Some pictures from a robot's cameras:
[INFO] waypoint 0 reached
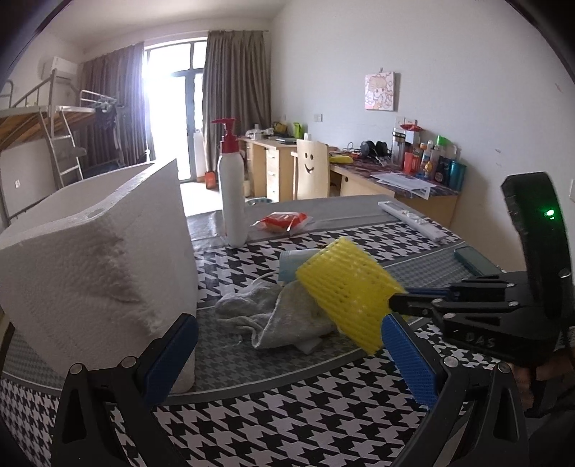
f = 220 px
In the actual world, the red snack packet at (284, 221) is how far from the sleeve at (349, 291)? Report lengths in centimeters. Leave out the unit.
21.7
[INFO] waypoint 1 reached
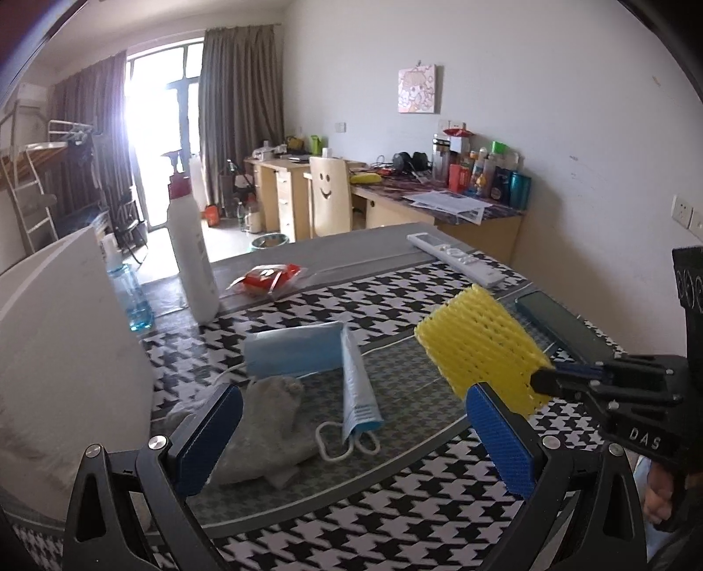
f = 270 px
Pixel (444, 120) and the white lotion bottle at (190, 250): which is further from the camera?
pixel (444, 120)
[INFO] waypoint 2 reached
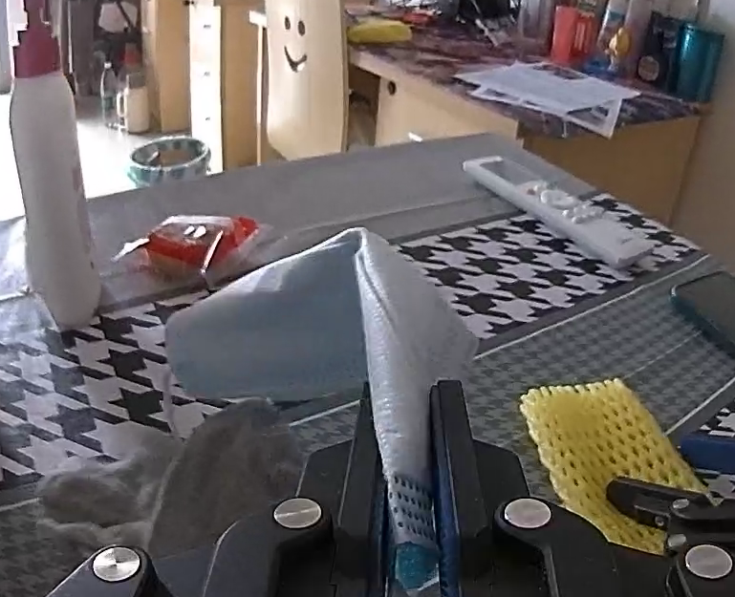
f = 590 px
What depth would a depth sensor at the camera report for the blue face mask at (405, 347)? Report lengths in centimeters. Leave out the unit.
12.1
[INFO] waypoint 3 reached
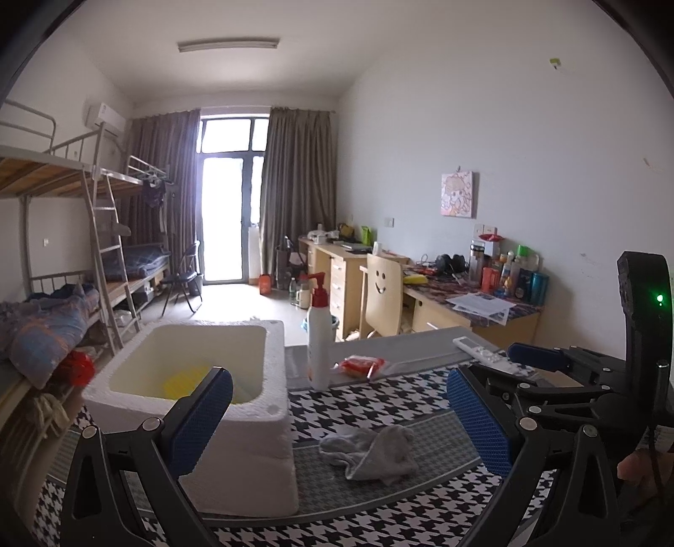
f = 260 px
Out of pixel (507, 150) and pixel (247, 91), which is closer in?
pixel (507, 150)
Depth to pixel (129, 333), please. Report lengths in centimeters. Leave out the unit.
183.0
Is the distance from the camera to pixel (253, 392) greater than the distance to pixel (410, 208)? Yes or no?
no
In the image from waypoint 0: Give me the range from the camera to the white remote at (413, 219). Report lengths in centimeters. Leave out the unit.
43.1
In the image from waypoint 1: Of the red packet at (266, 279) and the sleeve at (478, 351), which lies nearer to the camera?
sleeve
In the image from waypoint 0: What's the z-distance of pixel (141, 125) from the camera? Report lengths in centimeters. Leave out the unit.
248.3
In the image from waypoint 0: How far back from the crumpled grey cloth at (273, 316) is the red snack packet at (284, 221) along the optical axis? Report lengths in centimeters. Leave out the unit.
18.7
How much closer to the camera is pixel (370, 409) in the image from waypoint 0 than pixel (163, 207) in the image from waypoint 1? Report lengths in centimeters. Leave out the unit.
269.7
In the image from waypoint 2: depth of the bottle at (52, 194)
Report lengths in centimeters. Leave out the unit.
28.0
